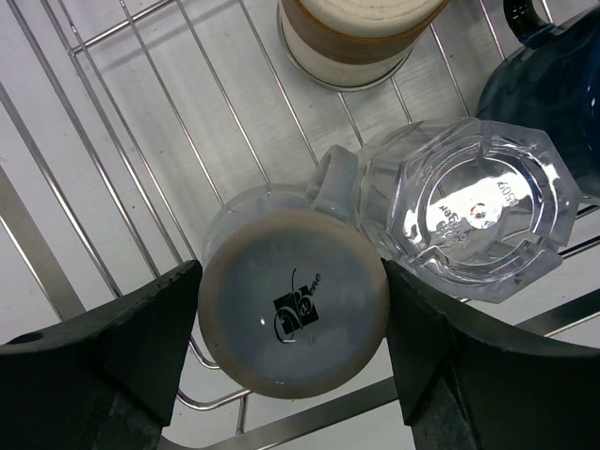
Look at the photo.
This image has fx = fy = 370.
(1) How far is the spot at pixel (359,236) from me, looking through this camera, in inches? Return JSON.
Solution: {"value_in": 4.6}
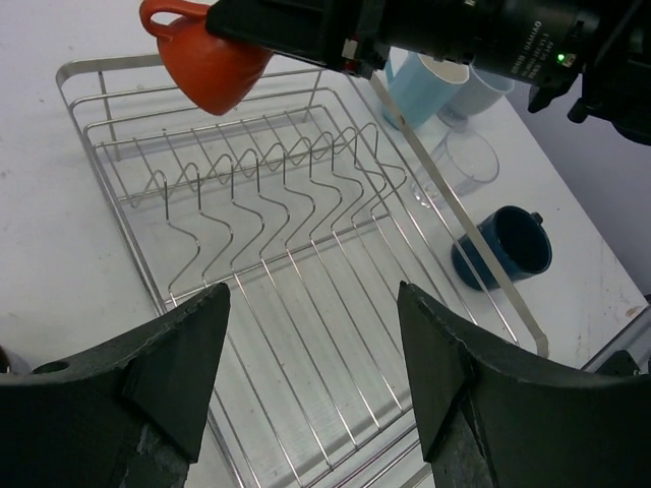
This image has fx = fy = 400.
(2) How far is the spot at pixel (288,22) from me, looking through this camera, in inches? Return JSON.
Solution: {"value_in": 8.6}
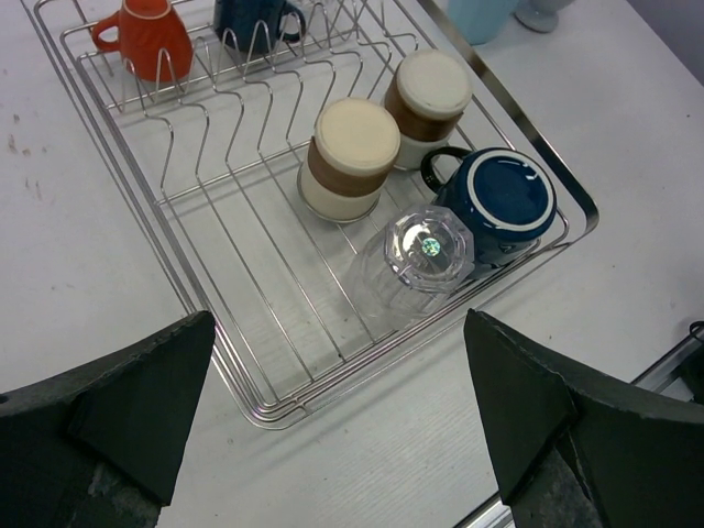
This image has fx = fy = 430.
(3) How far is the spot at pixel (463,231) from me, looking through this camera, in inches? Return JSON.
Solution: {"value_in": 11.9}
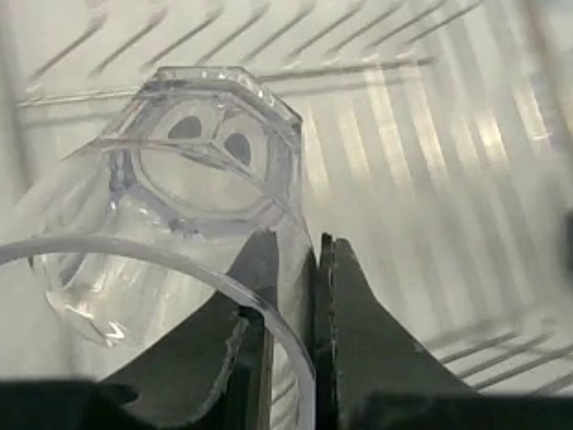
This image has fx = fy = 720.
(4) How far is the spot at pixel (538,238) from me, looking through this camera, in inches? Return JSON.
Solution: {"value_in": 20.9}
